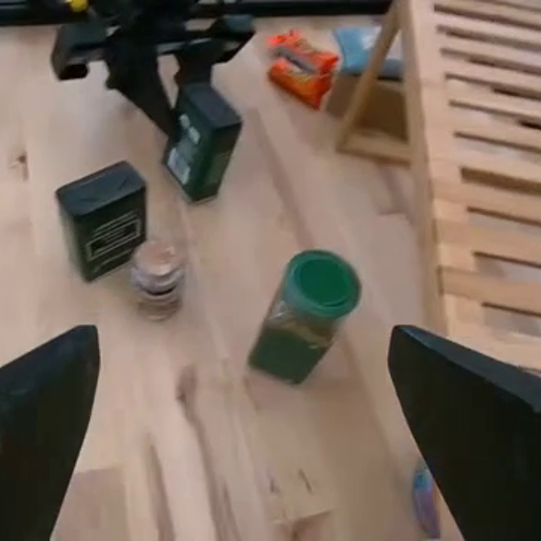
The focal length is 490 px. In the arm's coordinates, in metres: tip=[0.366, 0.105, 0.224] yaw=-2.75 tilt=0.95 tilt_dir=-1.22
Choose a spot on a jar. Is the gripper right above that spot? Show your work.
Jar: at (317, 293)
Where the gripper would land: (197, 510)
Offset right in the image ≈ 0.062 m
Offset up in the image ≈ 0.098 m
Image right, in the arm's axes = (cos(yaw), sin(yaw)) = (cos(-2.75), sin(-2.75)) = (-0.924, -0.382)
Image up, in the arm's axes = (-sin(yaw), cos(yaw)) = (0.382, -0.924)
Move = offset right · image right + offset up · image up = 0.062 · (-0.924, -0.382) + 0.098 · (0.382, -0.924) = (-0.020, -0.114) m
Target = tip + move = (0.366, 0.105) + (-0.020, -0.114) = (0.346, -0.009) m
Distance to move = √((-0.020)² + (-0.114)²) = 0.116 m
Lined up (within 0.02 m)? 0.116 ≥ 0.02, so no
